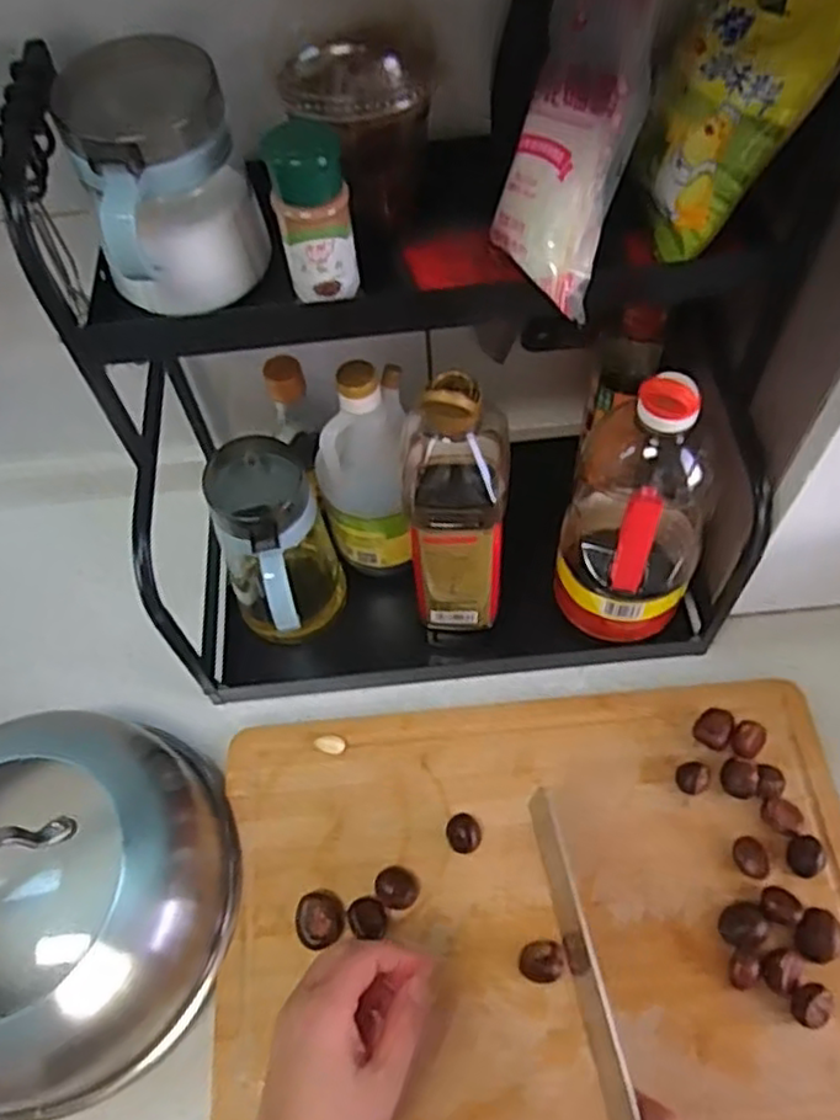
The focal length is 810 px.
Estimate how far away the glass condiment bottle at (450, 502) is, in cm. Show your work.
Opposite edges: (455, 371), (455, 633)
Real span ≈ 17.7 cm
Apparent span = 633 - 371 = 262 px
Distance from the camera = focal length · real span / apparent span = 810 · 17.7 / 262 = 54.7 cm
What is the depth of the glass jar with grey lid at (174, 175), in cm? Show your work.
Opposite edges: (119, 37), (210, 313)
Real span ≈ 15.2 cm
Apparent span = √((210 - 119)² + (313 - 37)²) = 291 px
Distance from the camera = focal length · real span / apparent span = 810 · 15.2 / 291 = 42.3 cm
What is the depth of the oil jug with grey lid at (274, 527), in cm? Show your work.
Opposite edges: (251, 434), (300, 641)
Real span ≈ 16.3 cm
Apparent span = √((300 - 251)² + (641 - 434)²) = 213 px
Distance from the camera = focal length · real span / apparent span = 810 · 16.3 / 213 = 62.0 cm
